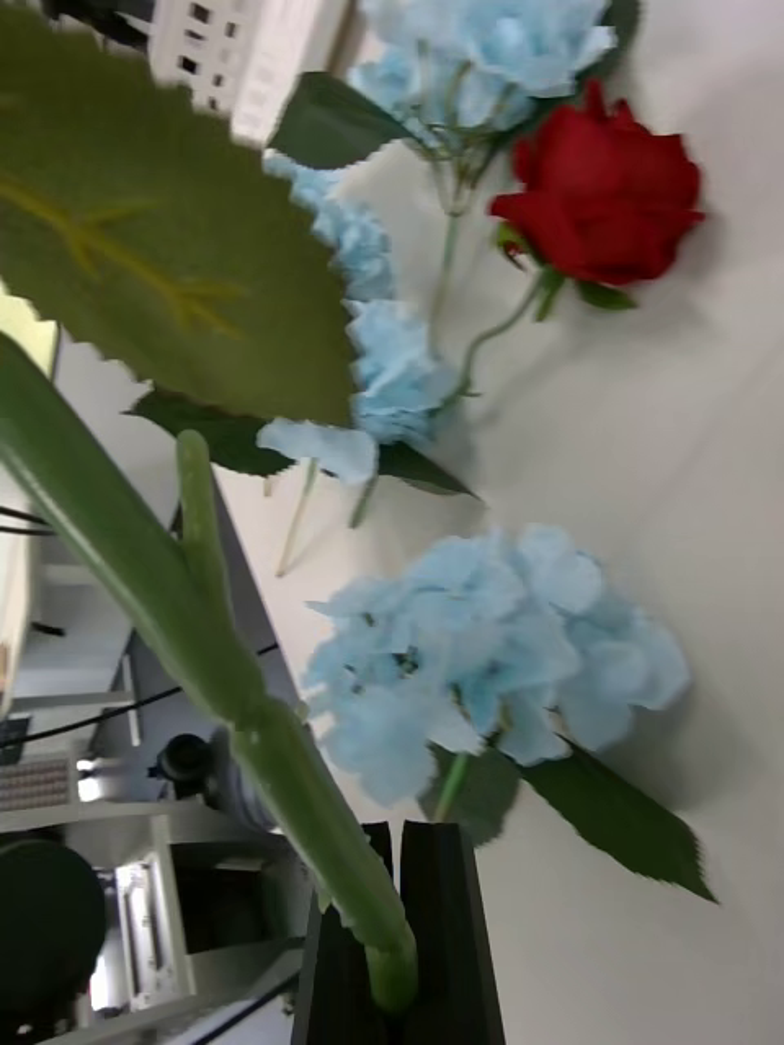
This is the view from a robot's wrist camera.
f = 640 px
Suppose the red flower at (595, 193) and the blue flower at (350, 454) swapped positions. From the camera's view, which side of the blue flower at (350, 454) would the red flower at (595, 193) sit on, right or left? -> left
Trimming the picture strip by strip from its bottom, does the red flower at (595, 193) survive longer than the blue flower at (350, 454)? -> yes
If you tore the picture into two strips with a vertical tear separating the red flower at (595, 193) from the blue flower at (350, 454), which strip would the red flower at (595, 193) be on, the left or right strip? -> right
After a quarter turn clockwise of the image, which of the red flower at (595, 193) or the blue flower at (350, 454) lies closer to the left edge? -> the blue flower
